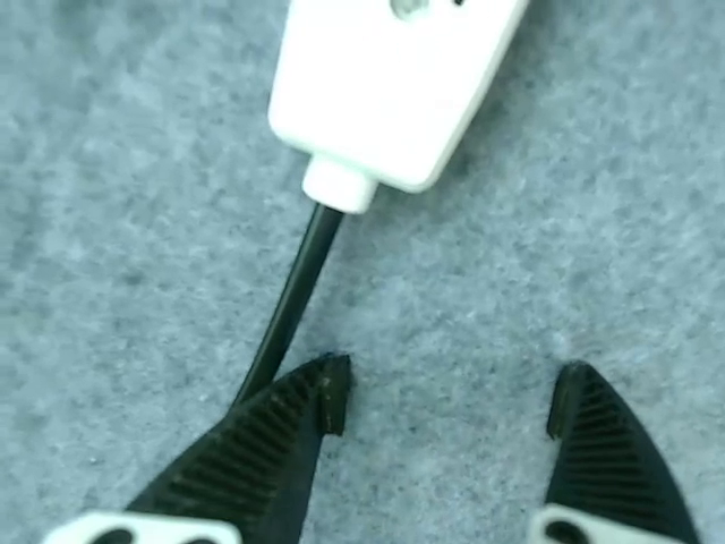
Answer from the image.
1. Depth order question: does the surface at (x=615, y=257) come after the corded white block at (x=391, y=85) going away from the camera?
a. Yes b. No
a
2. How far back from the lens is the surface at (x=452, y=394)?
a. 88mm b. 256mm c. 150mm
c
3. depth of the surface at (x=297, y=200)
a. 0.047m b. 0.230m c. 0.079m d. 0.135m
d
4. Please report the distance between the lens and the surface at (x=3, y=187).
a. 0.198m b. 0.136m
b
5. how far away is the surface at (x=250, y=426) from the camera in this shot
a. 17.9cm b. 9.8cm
b
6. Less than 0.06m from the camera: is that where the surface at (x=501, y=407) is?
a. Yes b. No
b
